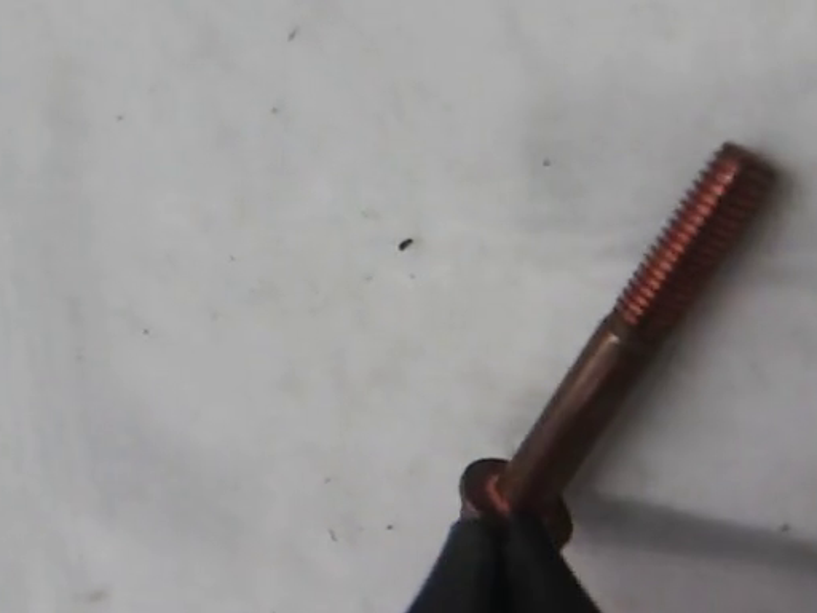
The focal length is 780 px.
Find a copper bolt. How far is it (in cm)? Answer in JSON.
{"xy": [715, 214], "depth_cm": 9.7}
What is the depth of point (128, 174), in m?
0.155
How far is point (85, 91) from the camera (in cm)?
15.5
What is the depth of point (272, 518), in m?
0.171
